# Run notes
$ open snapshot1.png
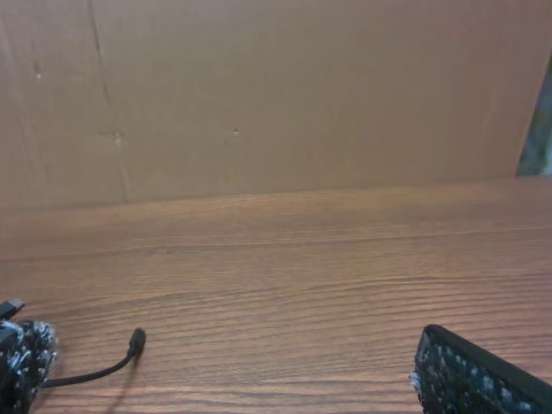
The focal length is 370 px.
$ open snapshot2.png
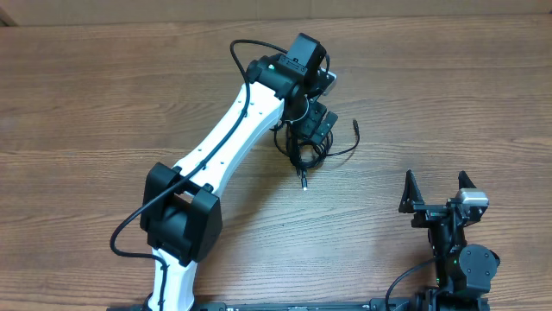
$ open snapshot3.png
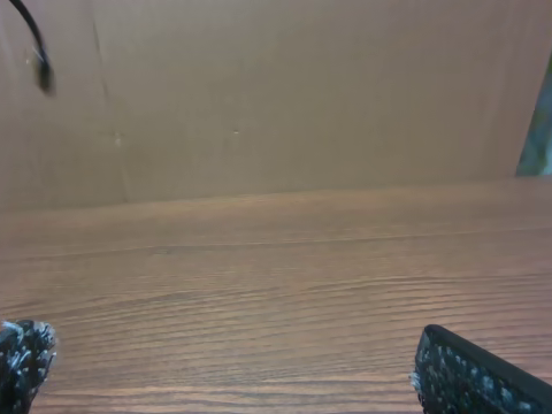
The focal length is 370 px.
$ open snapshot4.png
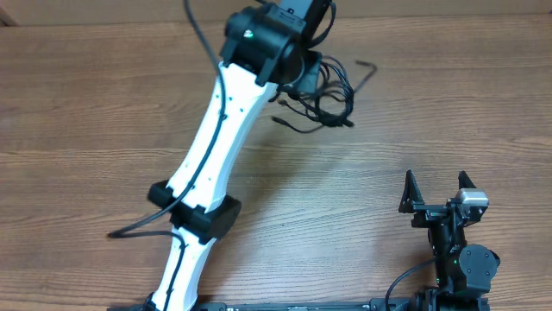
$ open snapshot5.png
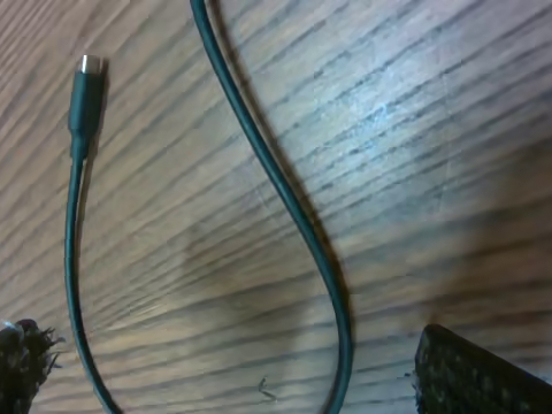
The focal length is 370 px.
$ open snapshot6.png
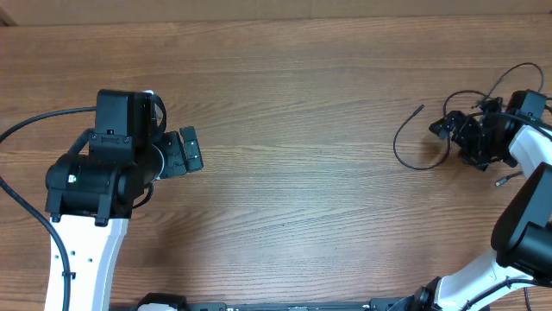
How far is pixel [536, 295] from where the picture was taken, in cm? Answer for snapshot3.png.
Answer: 39.8
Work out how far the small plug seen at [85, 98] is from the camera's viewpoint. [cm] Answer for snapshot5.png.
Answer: 13.7
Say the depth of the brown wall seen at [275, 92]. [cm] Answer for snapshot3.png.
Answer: 57.5
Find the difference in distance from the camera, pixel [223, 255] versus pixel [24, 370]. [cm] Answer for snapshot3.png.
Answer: 39.3
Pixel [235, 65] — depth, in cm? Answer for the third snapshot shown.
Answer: 55.3
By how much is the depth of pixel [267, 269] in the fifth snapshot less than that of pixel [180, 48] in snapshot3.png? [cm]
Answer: 40.5
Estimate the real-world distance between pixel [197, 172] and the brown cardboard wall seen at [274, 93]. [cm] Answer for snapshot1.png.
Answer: 17.7
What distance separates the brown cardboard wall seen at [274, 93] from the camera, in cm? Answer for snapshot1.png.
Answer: 57.6
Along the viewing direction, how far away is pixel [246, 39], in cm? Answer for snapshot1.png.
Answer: 54.0
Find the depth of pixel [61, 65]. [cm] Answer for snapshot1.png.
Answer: 52.6
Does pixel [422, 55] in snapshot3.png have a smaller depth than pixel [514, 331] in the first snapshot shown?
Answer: No.
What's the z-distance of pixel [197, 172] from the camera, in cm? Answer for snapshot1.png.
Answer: 61.4
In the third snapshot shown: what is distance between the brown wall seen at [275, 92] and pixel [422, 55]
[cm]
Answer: 22.4
